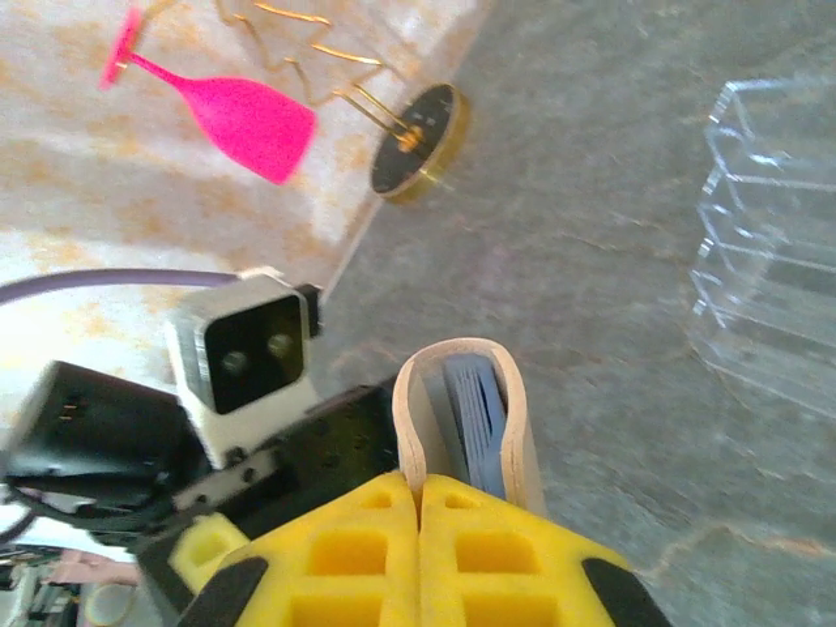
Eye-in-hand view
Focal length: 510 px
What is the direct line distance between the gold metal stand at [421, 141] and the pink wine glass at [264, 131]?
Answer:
18.6 centimeters
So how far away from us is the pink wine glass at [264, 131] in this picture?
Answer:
47.7 centimeters
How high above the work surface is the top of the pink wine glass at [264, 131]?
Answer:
24.6 centimeters
